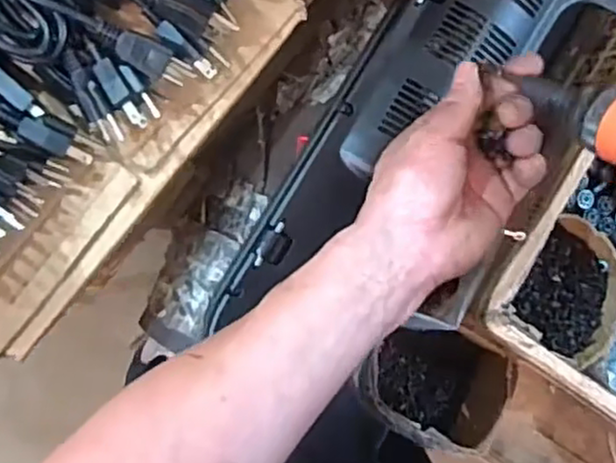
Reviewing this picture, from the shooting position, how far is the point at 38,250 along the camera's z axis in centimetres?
50.6

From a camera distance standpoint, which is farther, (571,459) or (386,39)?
(571,459)

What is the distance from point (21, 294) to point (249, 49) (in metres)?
0.236

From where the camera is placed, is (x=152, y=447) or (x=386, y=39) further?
(x=386, y=39)

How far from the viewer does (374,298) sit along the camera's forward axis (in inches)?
16.74

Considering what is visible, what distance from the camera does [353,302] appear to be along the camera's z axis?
0.423m

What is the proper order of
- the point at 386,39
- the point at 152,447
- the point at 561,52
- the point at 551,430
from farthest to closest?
the point at 551,430 > the point at 561,52 > the point at 386,39 > the point at 152,447

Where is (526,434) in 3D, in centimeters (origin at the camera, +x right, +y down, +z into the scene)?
(26.7, 24.5, 87.3)

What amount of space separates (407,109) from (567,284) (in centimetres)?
35.5

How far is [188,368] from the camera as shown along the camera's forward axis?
1.365 feet

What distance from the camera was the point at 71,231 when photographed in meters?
0.509

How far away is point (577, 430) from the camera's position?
88.1cm

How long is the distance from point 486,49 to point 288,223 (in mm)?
201

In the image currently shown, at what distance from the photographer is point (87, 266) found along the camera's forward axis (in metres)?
0.503

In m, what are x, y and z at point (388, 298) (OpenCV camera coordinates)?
(0.049, 0.040, 0.428)

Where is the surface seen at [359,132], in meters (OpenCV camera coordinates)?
(0.039, -0.075, 0.522)

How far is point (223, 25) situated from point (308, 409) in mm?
253

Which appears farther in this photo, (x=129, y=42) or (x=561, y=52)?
(x=561, y=52)

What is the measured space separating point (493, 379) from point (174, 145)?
46.9cm

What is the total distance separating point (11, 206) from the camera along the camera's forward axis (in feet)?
1.590

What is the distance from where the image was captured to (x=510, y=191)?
18.50 inches

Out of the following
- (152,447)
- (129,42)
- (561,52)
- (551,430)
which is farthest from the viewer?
(551,430)

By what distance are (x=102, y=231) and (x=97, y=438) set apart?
0.157 meters
